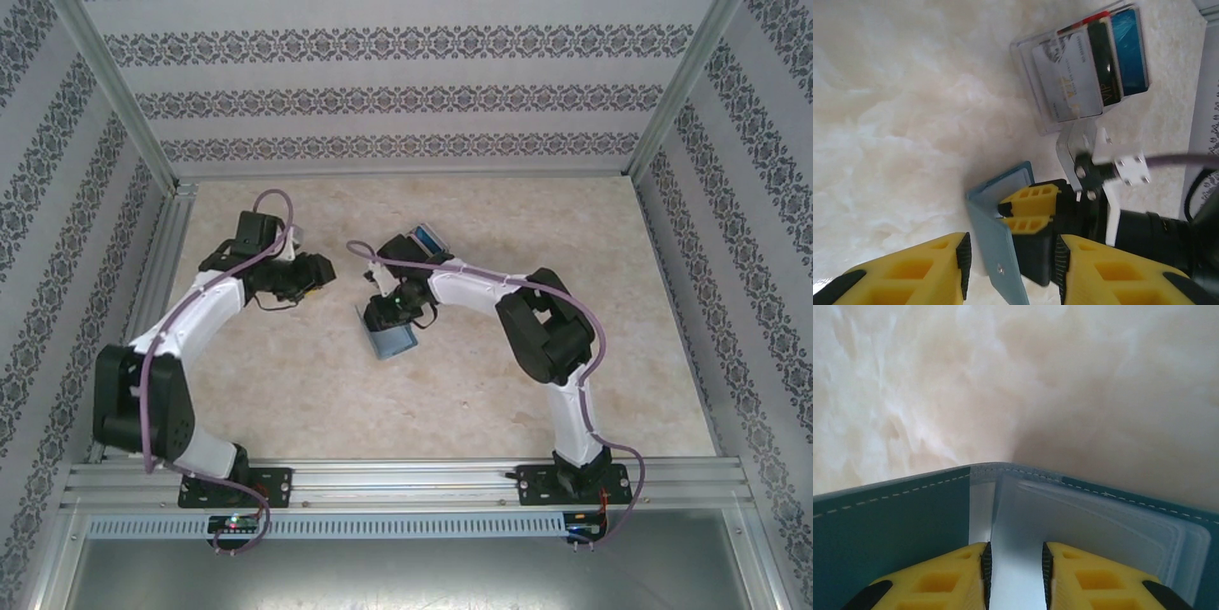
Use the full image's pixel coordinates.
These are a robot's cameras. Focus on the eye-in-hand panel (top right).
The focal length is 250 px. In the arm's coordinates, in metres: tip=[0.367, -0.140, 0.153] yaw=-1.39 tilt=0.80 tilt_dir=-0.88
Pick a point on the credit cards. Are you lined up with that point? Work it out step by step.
Credit cards: at (1092, 64)
Where the gripper would land, going straight down: (898, 185)
Gap right in the picture ≈ 0.171 m
Gap up in the picture ≈ 0.110 m
Picture right, in the arm's axes = (cos(yaw), sin(yaw)) = (cos(-1.39), sin(-1.39)) = (0.180, -0.984)
Picture up, in the arm's axes = (-sin(yaw), cos(yaw)) = (0.984, 0.180)
Move = gap right × picture right + gap up × picture up = 0.171 × (0.180, -0.984) + 0.110 × (0.984, 0.180) = (0.139, -0.148) m
Target = tip + move = (0.367, -0.140) + (0.139, -0.148) = (0.506, -0.288) m
Length of the move = √(0.139² + (-0.148)²) = 0.203 m
Lined up (within 0.02 m)? 0.203 ≥ 0.02, so no
